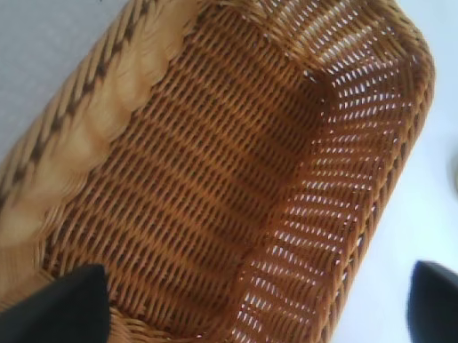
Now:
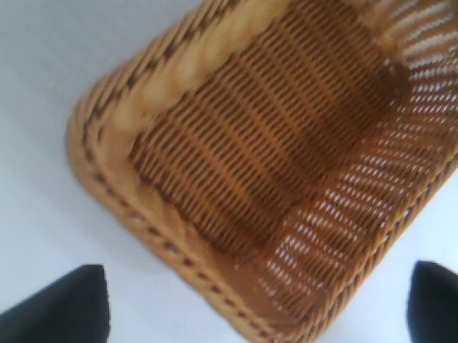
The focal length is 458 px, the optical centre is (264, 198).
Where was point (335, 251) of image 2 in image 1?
[297, 304]
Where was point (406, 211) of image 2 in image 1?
[358, 240]
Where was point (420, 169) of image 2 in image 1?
[362, 186]
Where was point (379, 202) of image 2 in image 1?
[329, 234]
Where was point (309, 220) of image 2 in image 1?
[265, 270]
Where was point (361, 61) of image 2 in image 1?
[278, 80]
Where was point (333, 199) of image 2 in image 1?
[283, 240]
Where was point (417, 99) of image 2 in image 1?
[345, 105]
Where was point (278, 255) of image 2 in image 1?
[241, 320]
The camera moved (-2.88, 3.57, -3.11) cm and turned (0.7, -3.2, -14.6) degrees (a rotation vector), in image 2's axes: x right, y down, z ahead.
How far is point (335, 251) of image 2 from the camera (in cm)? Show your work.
In image 1: (297, 304)
Lens distortion: small
Corrected for the turn = (297, 304) rotated by (-0.7, 3.2, 14.6) degrees = (294, 318)
Disparity in y = 318 - 251 = 67 px
Pixels from centre = 318 - 198 = 120 px
Depth = (focal length * move down - pixels from centre * move ahead) / disparity = (458 * 3.57 - 120 * (-3.11)) / 67 = (1635.06 - (-373.2)) / 67 = 2008.26 / 67 = 30.0 cm
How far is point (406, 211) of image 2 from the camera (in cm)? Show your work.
In image 1: (358, 240)
Lens distortion: small
Corrected for the turn = (358, 240) rotated by (-0.7, 3.2, 14.6) degrees = (370, 272)
Disparity in y = 272 - 211 = 61 px
Pixels from centre = 272 - 198 = 74 px
Depth = (focal length * move down - pixels from centre * move ahead) / disparity = (458 * 3.57 - 74 * (-3.11)) / 61 = (1635.06 - (-230.14)) / 61 = 1865.2 / 61 = 30.6 cm
